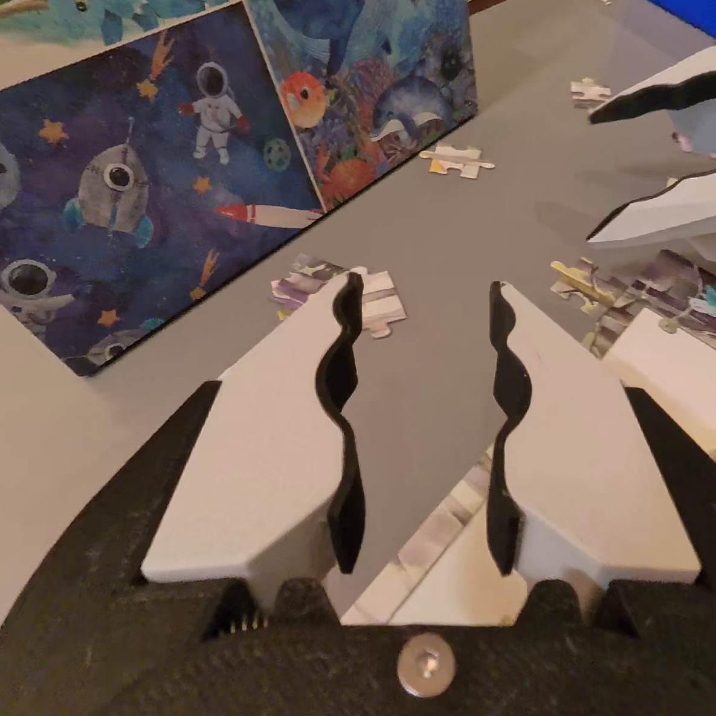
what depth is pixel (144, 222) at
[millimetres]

234 millimetres

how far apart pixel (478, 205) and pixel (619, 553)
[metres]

0.266 metres

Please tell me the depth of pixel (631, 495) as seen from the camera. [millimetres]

68 millimetres

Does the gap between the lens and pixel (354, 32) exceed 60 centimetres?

Nope

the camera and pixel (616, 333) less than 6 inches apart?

Nope

